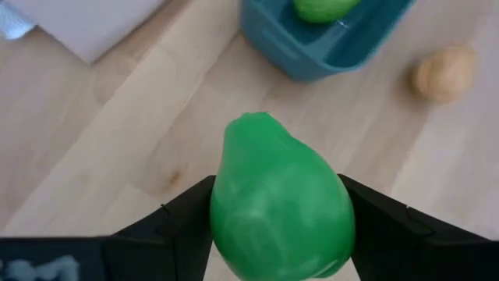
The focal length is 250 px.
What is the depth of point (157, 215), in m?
0.069
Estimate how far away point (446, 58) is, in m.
0.208
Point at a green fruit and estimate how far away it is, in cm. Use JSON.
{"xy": [281, 209], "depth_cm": 6.8}
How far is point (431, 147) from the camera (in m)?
0.240
